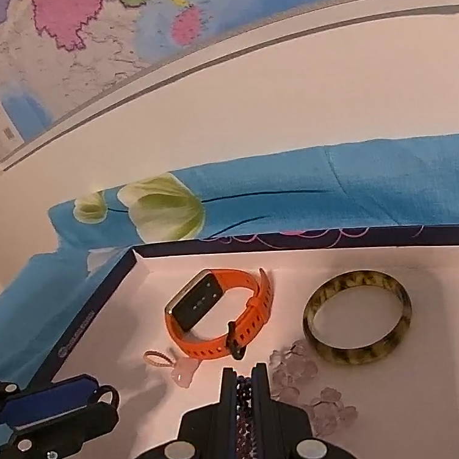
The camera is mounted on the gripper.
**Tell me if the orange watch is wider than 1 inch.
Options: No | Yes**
Yes

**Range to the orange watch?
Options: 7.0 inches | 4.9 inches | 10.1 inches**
10.1 inches

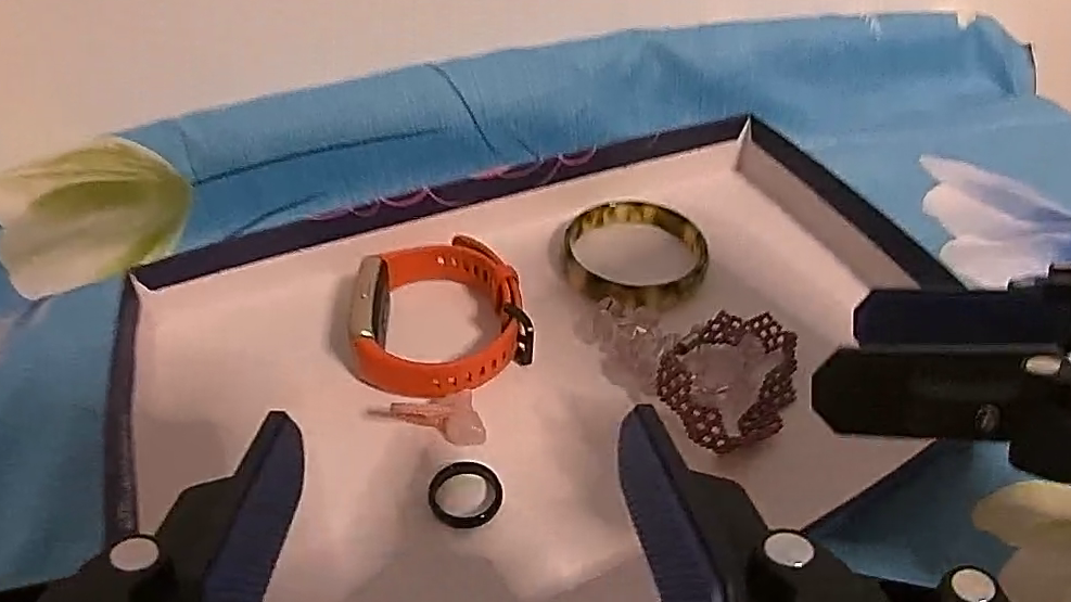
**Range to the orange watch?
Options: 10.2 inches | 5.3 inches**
10.2 inches

